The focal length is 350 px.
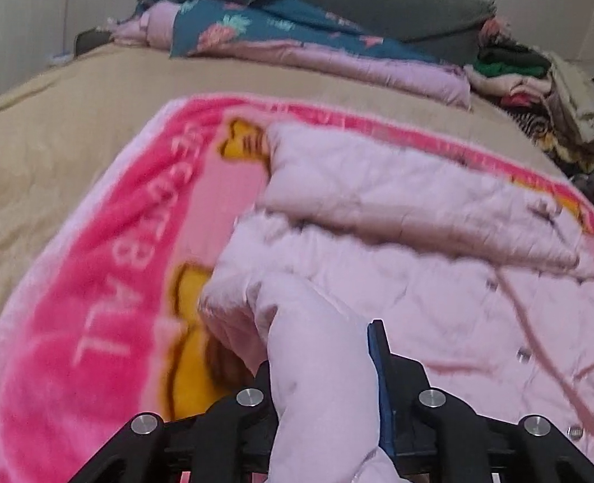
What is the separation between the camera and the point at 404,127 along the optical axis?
76.8 cm

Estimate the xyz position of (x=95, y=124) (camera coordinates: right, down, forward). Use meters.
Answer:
(-0.414, -0.234, 0.586)

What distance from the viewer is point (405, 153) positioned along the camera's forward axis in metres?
0.441

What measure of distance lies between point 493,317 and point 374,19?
1.932 m

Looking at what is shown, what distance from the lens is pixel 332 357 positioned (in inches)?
3.40

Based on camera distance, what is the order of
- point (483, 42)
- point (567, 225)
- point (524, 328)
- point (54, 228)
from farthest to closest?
point (483, 42) > point (567, 225) > point (54, 228) > point (524, 328)

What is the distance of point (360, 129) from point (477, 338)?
0.533 m

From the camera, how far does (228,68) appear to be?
103.9cm

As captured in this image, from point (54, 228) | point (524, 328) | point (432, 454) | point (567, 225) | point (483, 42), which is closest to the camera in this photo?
point (432, 454)

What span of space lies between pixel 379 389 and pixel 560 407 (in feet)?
0.884

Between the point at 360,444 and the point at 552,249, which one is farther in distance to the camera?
the point at 552,249

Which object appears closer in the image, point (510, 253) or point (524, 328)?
point (524, 328)

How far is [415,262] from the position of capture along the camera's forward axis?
13.54 inches

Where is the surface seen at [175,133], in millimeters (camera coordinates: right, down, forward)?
(-201, -175, 520)

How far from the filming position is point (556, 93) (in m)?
1.344

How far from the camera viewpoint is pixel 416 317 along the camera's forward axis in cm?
28.0

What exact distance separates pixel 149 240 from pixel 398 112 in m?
0.852

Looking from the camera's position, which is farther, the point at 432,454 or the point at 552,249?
the point at 552,249

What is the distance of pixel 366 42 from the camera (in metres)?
1.222

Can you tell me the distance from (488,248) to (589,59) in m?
2.462

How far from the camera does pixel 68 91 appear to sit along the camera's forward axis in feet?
2.426

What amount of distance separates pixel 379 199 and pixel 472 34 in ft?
6.645

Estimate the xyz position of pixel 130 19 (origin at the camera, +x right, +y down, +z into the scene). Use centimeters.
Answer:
(-88.1, -111.1, 134.1)
